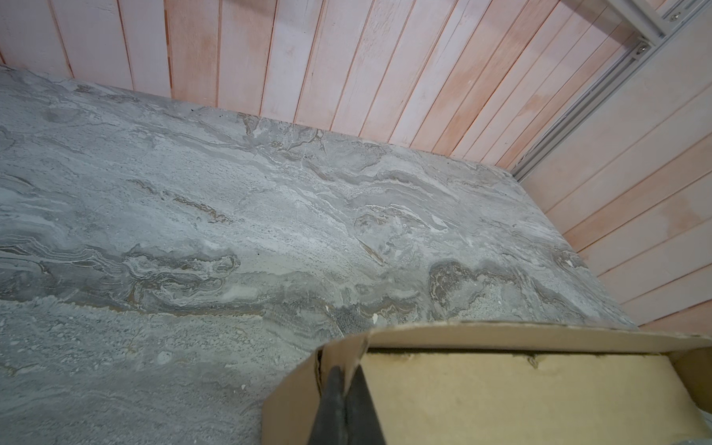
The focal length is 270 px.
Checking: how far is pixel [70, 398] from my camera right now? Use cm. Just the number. 18.2
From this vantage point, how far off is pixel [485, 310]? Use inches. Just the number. 16.4
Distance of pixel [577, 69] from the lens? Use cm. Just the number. 65.3
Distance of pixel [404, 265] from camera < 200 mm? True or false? False
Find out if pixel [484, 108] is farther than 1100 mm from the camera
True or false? False
